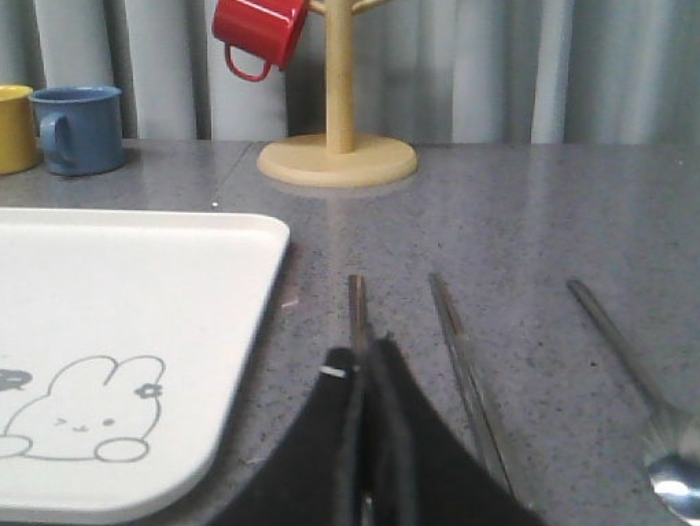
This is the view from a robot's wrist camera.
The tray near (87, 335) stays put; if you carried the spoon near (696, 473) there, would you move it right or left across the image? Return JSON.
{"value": "left"}
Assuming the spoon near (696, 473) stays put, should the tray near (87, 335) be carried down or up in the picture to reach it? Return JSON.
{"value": "down"}
